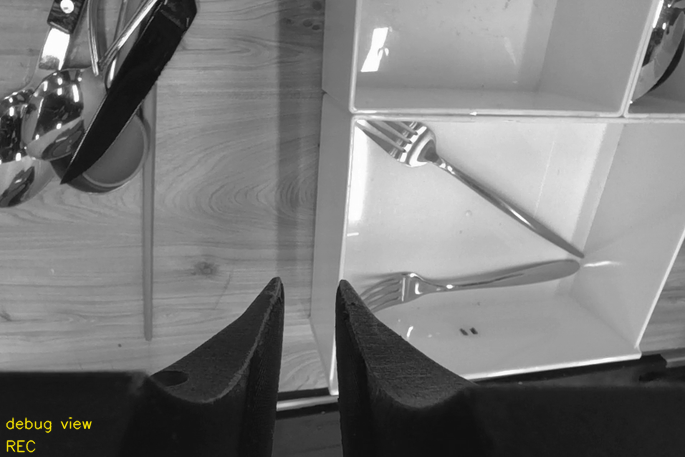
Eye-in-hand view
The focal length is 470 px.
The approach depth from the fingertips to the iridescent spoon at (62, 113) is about twelve centimetres.
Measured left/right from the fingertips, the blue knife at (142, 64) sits nine centimetres left.
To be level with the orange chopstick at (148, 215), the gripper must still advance eleven centimetres.
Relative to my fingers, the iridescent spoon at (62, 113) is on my left.
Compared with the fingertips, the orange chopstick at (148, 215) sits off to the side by ten centimetres left.
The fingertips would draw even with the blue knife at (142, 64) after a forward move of fourteen centimetres.
